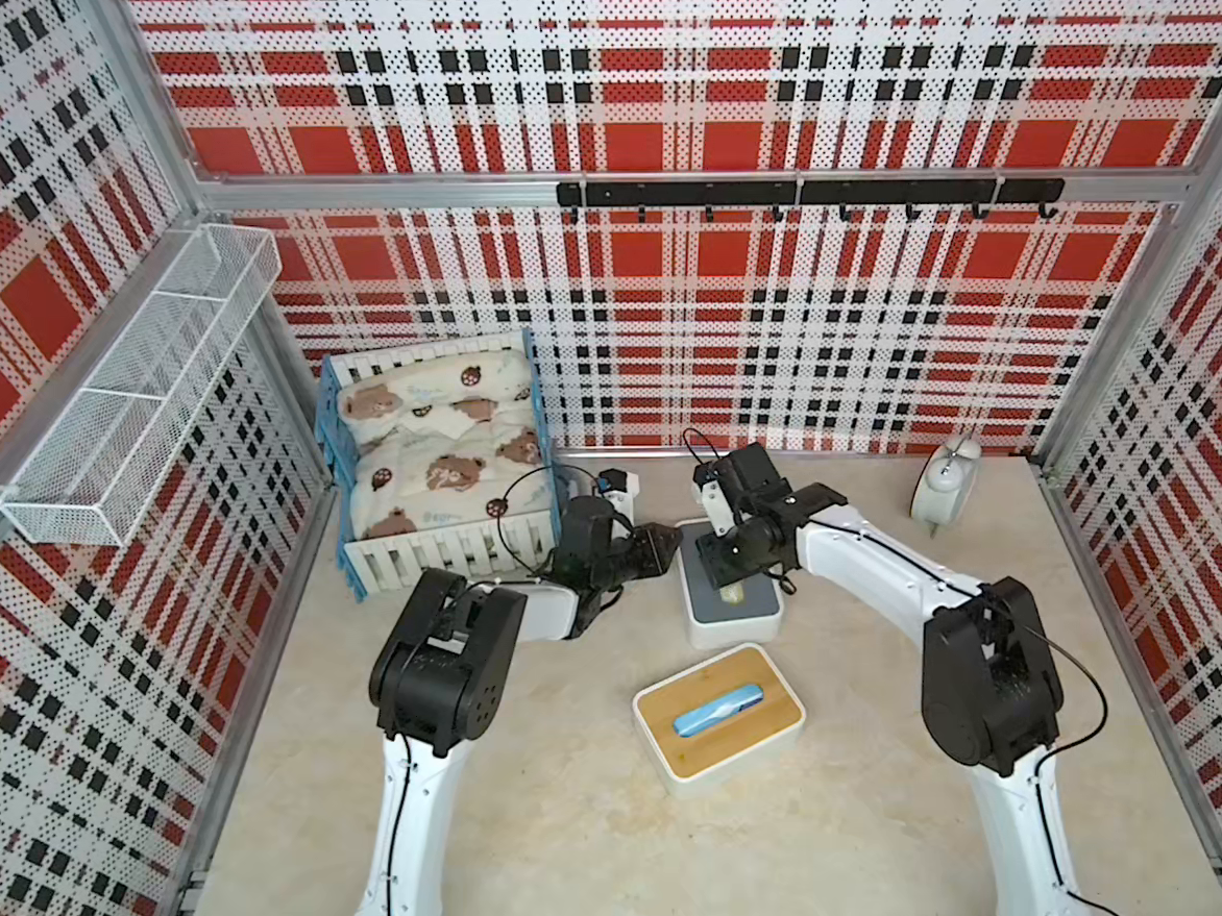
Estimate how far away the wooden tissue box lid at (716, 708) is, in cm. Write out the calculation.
Edges: (650, 740), (782, 677)
Actual span: about 17.9 cm
Span in the image = sqrt((782 - 650)^2 + (740 - 677)^2) = 146 px
Focal length: about 760 px
Distance from the camera = focal length * actual span / span in the image = 760 * 17.9 / 146 = 93.2 cm
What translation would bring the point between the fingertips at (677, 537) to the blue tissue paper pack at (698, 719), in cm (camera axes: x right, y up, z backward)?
2.0, -21.3, 16.4
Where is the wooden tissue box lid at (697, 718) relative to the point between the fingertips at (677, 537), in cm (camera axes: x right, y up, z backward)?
1.9, -21.2, 16.3
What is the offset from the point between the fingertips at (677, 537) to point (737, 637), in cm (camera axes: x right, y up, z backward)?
7.7, -13.0, 6.4
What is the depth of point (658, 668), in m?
0.993
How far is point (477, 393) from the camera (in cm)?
111.7
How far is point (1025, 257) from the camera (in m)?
1.013
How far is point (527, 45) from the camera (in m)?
0.808
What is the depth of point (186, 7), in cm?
77.8
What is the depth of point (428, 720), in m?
0.607
